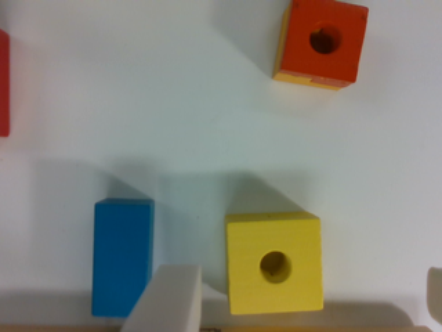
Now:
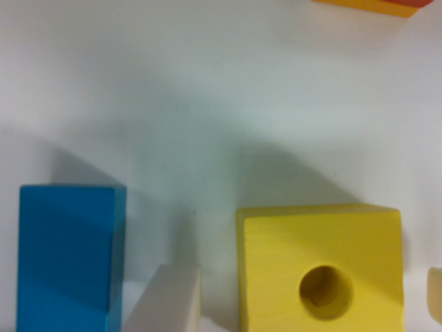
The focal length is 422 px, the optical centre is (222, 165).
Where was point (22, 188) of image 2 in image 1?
[96, 205]
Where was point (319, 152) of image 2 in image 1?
[278, 178]
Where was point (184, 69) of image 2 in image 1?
[191, 125]
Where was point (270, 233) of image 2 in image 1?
[242, 232]
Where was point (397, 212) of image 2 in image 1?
[318, 219]
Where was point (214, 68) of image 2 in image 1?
[211, 124]
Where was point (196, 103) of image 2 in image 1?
[199, 146]
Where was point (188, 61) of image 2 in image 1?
[194, 119]
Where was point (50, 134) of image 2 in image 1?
[106, 167]
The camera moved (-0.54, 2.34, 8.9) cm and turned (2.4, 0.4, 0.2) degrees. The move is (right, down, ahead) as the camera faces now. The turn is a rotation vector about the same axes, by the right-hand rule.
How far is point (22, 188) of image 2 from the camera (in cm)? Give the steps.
Same point in image 1: (96, 205)
Lens distortion: small
Corrected for the turn = (96, 205) rotated by (-2.4, -0.4, -0.2) degrees = (92, 223)
Disparity in x = 92 - 22 = 70 px
Pixels from centre = 92 - 222 = -130 px
Depth = (focal length * move right - pixels from centre * move ahead) / disparity = (422 * (-0.54) - (-130) * 8.9) / 70 = (-227.88 - (-1157)) / 70 = 929.12 / 70 = 13.3 cm
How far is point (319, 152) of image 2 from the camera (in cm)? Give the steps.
Same point in image 1: (278, 178)
Lens distortion: small
Corrected for the turn = (278, 178) rotated by (-2.4, -0.4, -0.2) degrees = (275, 196)
Disparity in x = 275 - 319 = -44 px
Pixels from centre = 275 - 222 = 53 px
Depth = (focal length * move right - pixels from centre * move ahead) / disparity = (422 * (-0.54) - 53 * 8.9) / (-44) = (-227.88 - 471.7) / (-44) = -699.58 / (-44) = 15.9 cm
